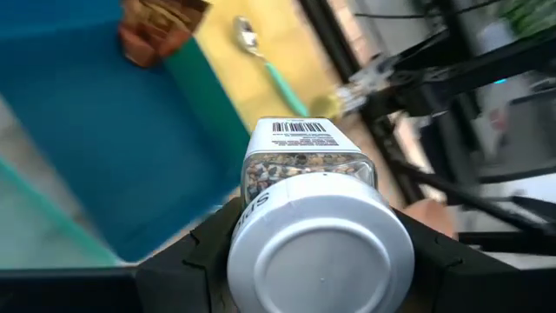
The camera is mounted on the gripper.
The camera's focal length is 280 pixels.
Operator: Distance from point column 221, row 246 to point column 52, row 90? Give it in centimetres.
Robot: 31.3 centimetres
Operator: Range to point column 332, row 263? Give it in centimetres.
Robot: 7.1 centimetres
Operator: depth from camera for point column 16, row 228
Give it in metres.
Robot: 0.245 metres
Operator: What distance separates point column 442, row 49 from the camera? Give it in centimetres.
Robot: 90.9 centimetres
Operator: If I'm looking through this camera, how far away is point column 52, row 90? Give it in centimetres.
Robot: 28.1 centimetres
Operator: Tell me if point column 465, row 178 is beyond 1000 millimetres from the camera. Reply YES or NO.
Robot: YES
